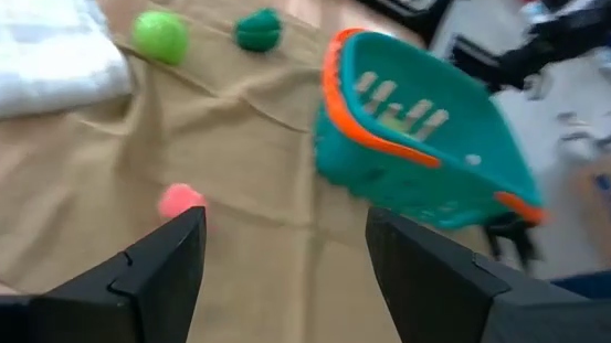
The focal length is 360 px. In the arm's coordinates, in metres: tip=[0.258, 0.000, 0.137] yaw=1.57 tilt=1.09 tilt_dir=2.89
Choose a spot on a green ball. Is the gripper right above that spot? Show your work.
Green ball: pixel (159, 34)
Going straight down, the gripper lands at: (171, 337)
Error right in the picture ≈ -0.059 m
Error up in the picture ≈ 0.239 m
Picture right, in the arm's axes = (cos(yaw), sin(yaw)) = (cos(1.57), sin(1.57)) = (0.001, 1.000)
Picture up, in the arm's axes = (-sin(yaw), cos(yaw)) = (-1.000, 0.001)
Move = error right × picture right + error up × picture up = -0.059 × (0.001, 1.000) + 0.239 × (-1.000, 0.001) = (-0.239, -0.059) m
New position = tip + move = (0.258, 0.000) + (-0.239, -0.059) = (0.019, -0.059) m
Length of the move = √((-0.239)² + (-0.059)²) = 0.246 m
Lined up (within 0.02 m)? 0.246 ≥ 0.02, so no
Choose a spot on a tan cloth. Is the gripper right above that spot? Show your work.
Tan cloth: pixel (210, 128)
Going straight down, the gripper lands at: (171, 337)
Error right in the picture ≈ 0.007 m
Error up in the picture ≈ 0.177 m
Picture right, in the arm's axes = (cos(yaw), sin(yaw)) = (cos(1.57), sin(1.57)) = (0.001, 1.000)
Picture up, in the arm's axes = (-sin(yaw), cos(yaw)) = (-1.000, 0.001)
Move = error right × picture right + error up × picture up = 0.007 × (0.001, 1.000) + 0.177 × (-1.000, 0.001) = (-0.177, 0.007) m
New position = tip + move = (0.258, 0.000) + (-0.177, 0.007) = (0.081, 0.007) m
Length of the move = √((-0.177)² + 0.007²) = 0.177 m
Lined up (within 0.02 m)? 0.177 ≥ 0.02, so no
